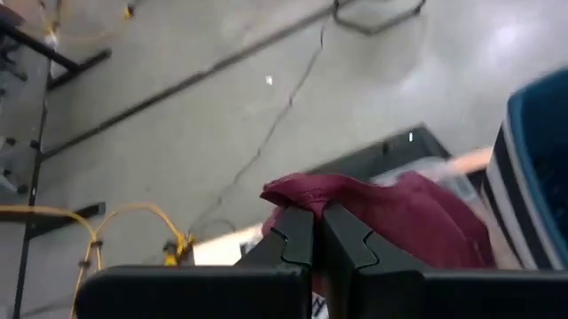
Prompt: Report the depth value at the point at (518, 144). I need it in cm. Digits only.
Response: 18.6

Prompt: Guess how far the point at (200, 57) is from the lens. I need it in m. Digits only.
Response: 1.940

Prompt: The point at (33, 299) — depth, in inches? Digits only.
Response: 70.6

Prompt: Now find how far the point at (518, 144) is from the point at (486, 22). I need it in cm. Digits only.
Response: 148.5

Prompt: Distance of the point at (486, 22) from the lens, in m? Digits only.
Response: 1.296

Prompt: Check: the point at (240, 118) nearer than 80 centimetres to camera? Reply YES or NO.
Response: NO

